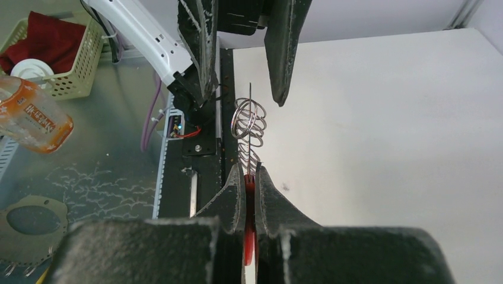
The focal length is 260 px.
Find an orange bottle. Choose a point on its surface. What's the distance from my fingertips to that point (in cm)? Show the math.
Where the fingertips would meet: at (250, 171), depth: about 14.9 cm
Orange bottle: at (32, 115), depth: about 48.6 cm
Ahead = object depth - fingertip depth = 48.6 - 14.9 = 33.7 cm
Right of the fingertips: about -42.3 cm
Down from the fingertips: about -6.8 cm
Total distance = sqrt(ahead^2 + right^2 + down^2) = sqrt(33.7^2 + (-42.3)^2 + (-6.8)^2) = 54.5 cm
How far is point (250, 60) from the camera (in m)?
0.701
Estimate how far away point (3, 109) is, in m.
0.444
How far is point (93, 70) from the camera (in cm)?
68.3
